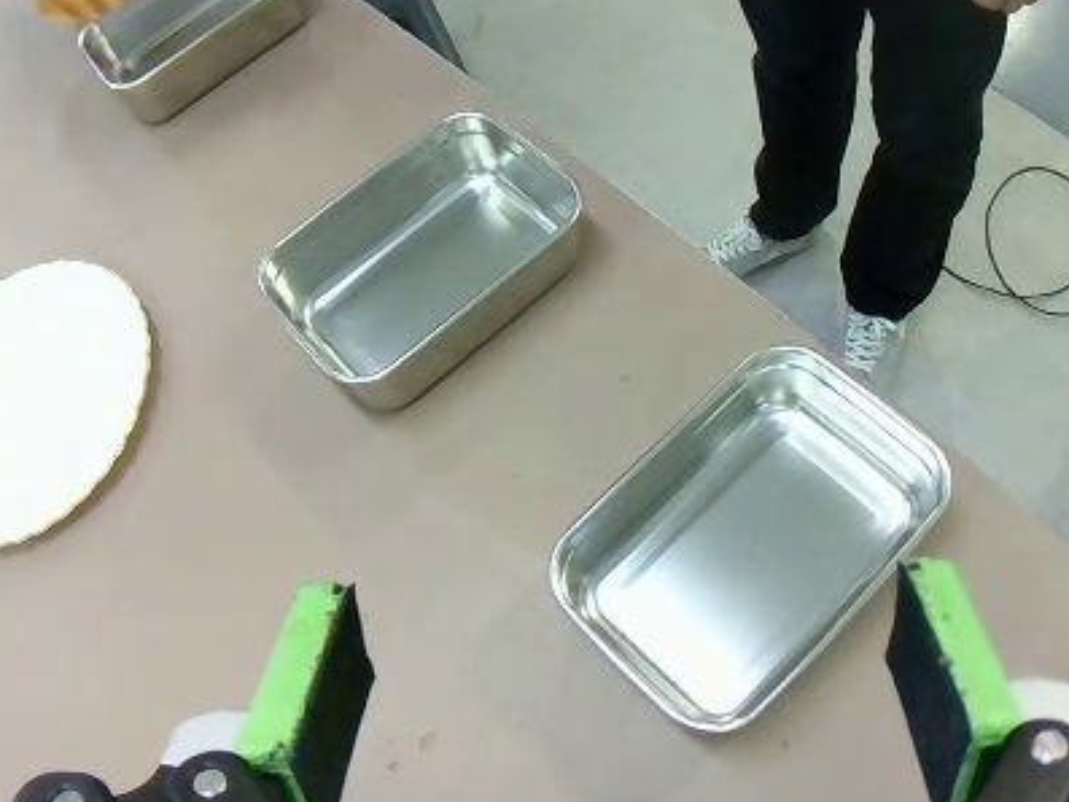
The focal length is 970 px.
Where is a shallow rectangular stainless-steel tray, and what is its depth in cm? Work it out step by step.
Position in the image: (728, 558)
Opposite edges: (621, 665), (882, 404)
Span in the image = √((882 - 621)² + (665 - 404)²) = 369 px
True span ≈ 18.7 cm
Depth = focal length × true span / span in the image = 970 × 18.7 / 369 = 49.2 cm
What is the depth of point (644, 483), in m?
0.489
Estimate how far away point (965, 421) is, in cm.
145.4
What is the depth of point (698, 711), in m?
0.460
